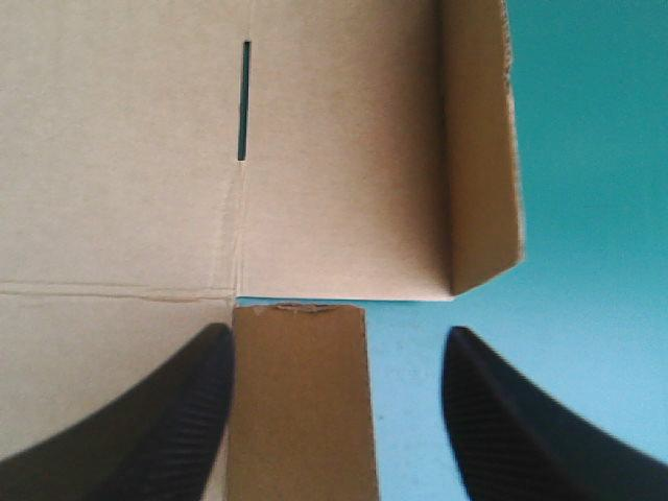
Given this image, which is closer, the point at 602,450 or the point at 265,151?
the point at 602,450

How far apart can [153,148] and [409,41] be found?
0.510ft

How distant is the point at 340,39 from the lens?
0.895ft

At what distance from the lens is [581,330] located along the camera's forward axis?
0.283m

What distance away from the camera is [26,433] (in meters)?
0.182

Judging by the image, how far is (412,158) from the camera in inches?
10.89

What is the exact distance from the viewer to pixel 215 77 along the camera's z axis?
23.9cm

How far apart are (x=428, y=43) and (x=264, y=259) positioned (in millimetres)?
160

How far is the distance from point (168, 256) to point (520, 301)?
0.187m

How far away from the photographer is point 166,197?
0.718ft

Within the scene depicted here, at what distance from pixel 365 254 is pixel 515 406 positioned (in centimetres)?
17.1

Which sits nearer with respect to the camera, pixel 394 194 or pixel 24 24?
pixel 24 24

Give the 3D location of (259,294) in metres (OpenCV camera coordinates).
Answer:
(-0.033, 0.030, 0.228)

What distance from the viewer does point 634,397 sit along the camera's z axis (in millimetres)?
281

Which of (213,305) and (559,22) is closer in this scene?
(213,305)

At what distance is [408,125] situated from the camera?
0.916 feet

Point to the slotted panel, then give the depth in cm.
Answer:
(125, 157), 21.5 cm

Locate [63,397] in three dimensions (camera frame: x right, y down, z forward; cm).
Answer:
(-9.8, 6.2, 18.9)
